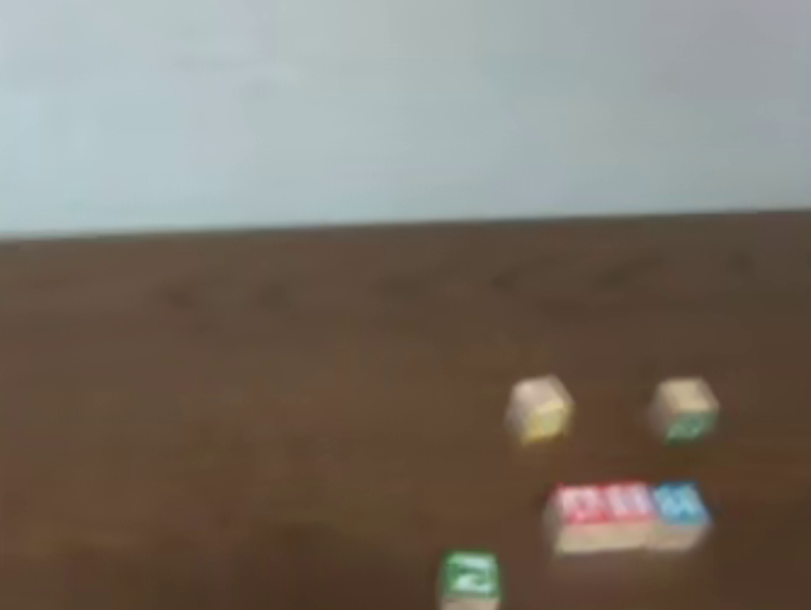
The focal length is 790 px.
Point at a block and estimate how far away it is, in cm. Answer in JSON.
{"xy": [472, 574], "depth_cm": 44.6}
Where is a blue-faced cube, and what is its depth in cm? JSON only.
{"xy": [683, 523], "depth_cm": 48.2}
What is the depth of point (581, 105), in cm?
73.4
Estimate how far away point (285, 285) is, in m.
0.683
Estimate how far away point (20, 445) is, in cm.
54.3
